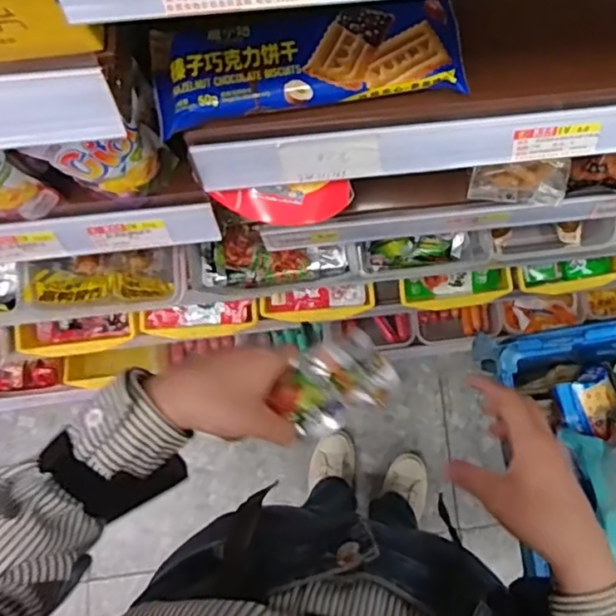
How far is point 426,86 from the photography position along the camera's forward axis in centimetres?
39.3

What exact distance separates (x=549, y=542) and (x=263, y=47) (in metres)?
0.391

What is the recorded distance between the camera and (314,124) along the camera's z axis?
0.411 m

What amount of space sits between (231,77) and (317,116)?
0.197 ft

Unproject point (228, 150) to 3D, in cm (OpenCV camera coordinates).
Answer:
(-5.3, -11.0, 42.5)

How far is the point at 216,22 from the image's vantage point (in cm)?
40.4

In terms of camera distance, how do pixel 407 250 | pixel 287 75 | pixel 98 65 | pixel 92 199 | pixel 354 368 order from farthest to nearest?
pixel 407 250, pixel 354 368, pixel 92 199, pixel 287 75, pixel 98 65

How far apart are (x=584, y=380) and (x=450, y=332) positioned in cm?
50.4

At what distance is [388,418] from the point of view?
1.392 meters

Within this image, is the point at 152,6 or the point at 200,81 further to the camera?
the point at 200,81

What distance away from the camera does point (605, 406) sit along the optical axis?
2.363 ft

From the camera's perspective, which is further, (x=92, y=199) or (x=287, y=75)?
(x=92, y=199)

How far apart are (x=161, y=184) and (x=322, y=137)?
0.558 feet

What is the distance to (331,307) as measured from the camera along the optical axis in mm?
966

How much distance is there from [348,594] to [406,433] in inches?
37.47

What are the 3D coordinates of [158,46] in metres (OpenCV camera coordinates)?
(-0.099, -0.179, 0.421)

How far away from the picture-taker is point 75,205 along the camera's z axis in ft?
1.735

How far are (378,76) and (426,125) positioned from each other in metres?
0.050

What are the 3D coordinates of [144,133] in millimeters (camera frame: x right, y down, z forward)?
(-118, -131, 468)

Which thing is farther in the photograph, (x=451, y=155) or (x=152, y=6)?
(x=451, y=155)

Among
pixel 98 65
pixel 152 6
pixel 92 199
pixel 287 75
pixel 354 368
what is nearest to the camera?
pixel 152 6

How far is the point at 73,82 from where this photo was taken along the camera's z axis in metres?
0.336

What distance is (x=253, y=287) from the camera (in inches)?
28.00
